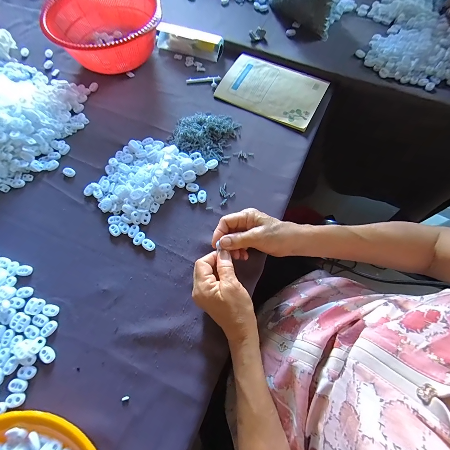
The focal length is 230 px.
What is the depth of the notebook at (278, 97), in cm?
49.5
